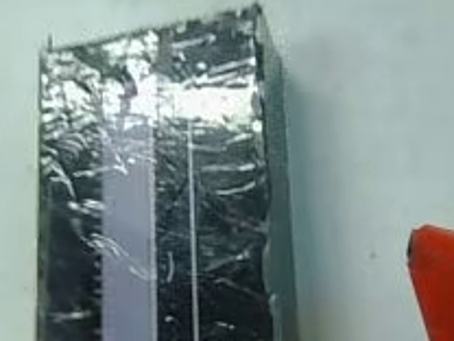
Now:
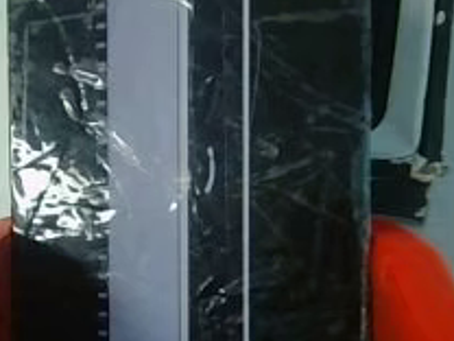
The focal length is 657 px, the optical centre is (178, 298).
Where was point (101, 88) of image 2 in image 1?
moved
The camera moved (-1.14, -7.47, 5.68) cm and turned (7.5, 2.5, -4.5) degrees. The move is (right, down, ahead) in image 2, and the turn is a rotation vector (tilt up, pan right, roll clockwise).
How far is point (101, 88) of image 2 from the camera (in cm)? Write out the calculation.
Match in image 1: it moved, so can't triangulate
Depth ≈ 11.0 cm
